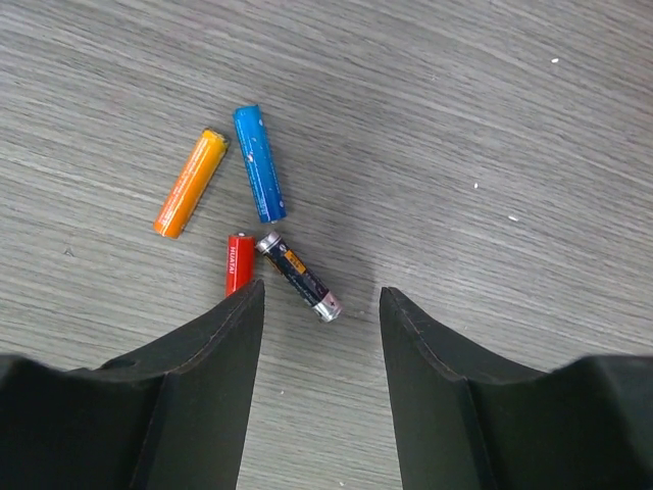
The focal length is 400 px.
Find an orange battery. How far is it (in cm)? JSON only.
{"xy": [190, 184], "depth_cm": 14.5}
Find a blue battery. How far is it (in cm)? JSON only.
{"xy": [258, 163], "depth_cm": 14.6}
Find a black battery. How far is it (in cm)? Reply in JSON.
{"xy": [298, 277], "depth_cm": 15.5}
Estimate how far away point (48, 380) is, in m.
0.040
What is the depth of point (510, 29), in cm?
15.4
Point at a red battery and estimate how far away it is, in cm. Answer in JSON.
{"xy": [239, 261], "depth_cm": 15.1}
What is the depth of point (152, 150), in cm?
15.1
